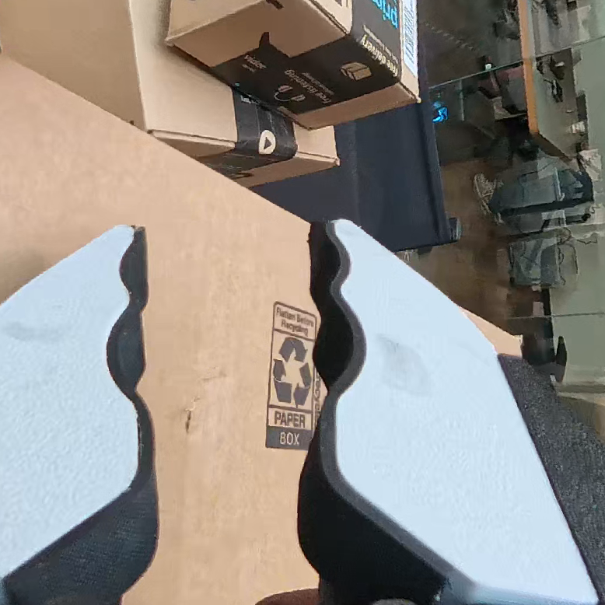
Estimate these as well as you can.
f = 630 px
Please tell me the depth of the surface at (438, 219) as seen from the camera. Use centimetres.
approximately 93.9 cm
Please tell me the depth of the surface at (208, 15) as seen from the camera. Use centimetres.
approximately 33.1 cm
Please tell me the depth of the surface at (539, 347) as seen from the camera. Use centimetres.
approximately 254.8 cm
Please tell me the depth of the surface at (440, 575) as seen from the camera. Use centimetres.
approximately 6.7 cm
Please tell me the depth of the surface at (112, 381) as seen from the camera. Use centimetres.
approximately 8.4 cm
Please tell me the depth of the surface at (16, 548) as seen from the camera. Use centimetres.
approximately 6.3 cm
Depth of the surface at (375, 280) from the viewer? Use centimetres.
approximately 11.1 cm
How far are the surface at (112, 381) and the surface at (440, 575) from each other? Use centimetres.
approximately 4.7 cm
